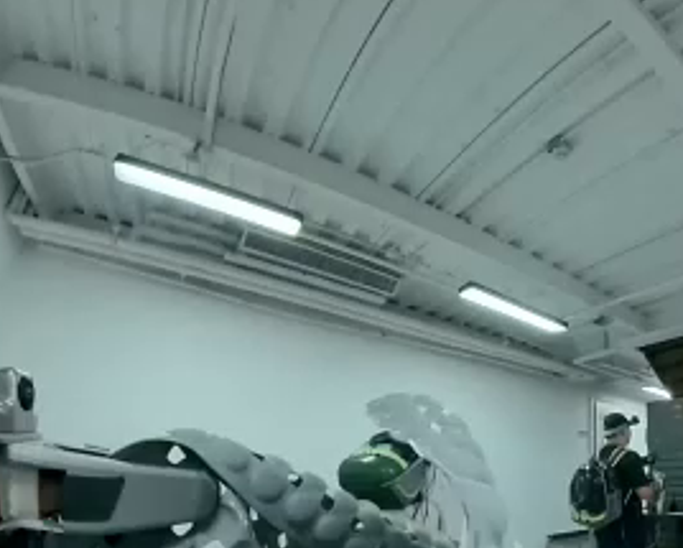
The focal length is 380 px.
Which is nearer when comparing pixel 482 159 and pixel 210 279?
pixel 482 159

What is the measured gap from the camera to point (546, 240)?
2551 mm

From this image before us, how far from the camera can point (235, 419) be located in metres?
3.20

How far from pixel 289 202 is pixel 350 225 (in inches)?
17.91

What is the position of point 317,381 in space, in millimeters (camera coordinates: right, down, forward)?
(-243, 926, 3487)

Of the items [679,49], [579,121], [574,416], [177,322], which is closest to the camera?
[679,49]

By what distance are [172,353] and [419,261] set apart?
6.958ft

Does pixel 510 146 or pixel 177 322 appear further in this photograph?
pixel 177 322

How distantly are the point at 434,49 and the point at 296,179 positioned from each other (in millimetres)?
1052

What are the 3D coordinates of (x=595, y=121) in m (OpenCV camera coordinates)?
(1.155, -0.834, 1.633)

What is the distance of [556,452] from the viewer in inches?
148.81

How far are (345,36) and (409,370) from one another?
2.90m

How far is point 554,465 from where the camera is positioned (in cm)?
370.1

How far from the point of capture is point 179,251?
318.3cm

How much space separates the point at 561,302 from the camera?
10.250 feet

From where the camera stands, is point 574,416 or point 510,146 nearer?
point 510,146

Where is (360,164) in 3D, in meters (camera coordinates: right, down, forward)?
(0.093, -0.654, 2.433)

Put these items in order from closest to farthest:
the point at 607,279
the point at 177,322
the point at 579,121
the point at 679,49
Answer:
the point at 679,49 → the point at 579,121 → the point at 607,279 → the point at 177,322

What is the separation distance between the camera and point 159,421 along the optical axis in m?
3.05

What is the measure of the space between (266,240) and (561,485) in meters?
4.14

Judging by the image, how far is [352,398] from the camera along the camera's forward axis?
3.50m

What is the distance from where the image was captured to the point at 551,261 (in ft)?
8.97

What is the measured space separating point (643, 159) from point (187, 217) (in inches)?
122.33
